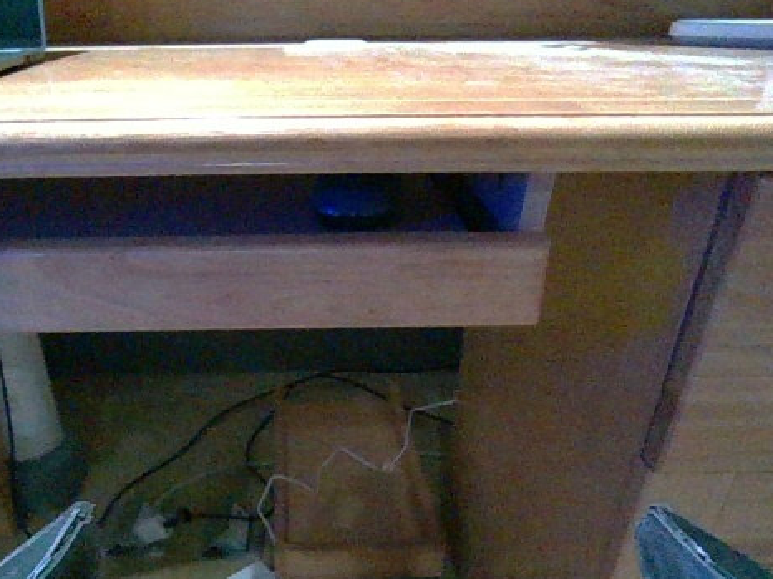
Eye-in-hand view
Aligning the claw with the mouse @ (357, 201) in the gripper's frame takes 1.8 cm to the right and 2.7 cm down.
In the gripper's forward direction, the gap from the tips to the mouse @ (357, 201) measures 29.0 cm.
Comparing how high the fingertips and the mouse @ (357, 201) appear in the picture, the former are lower.
